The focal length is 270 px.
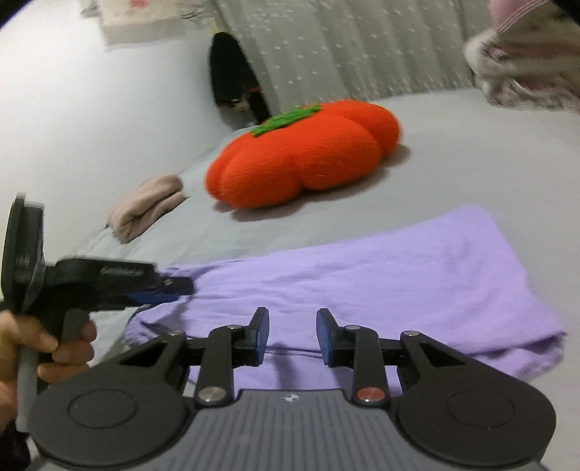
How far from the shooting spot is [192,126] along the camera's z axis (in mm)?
2009

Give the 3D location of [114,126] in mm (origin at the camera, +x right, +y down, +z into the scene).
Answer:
(-1219, -859, 1422)

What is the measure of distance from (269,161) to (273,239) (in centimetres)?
11.6

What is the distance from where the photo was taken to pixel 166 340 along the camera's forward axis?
0.265 feet

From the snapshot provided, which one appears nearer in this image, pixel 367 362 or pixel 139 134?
pixel 367 362

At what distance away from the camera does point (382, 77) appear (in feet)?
5.71

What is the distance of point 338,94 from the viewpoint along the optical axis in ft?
6.57

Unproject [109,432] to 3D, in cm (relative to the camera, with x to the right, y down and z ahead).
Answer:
(-3.6, 3.6, 3.5)

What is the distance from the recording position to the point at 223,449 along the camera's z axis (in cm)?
3.8

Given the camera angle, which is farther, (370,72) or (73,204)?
(370,72)

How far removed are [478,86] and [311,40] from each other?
1.40 meters

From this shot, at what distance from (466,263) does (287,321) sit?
0.480 ft

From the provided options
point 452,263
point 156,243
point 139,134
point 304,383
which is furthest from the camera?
point 139,134

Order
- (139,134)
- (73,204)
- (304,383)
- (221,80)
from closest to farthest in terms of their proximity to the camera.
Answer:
(304,383), (73,204), (139,134), (221,80)

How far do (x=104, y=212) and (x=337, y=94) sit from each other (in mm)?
2014

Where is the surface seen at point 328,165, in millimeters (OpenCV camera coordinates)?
(49, -111, 338)

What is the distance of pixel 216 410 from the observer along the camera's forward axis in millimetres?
49

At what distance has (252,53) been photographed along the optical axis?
6.566 feet

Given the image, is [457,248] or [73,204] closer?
[457,248]

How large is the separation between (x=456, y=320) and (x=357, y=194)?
234mm

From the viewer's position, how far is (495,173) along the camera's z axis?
268 mm

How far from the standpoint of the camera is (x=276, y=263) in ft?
0.87

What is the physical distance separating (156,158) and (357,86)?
1705 millimetres
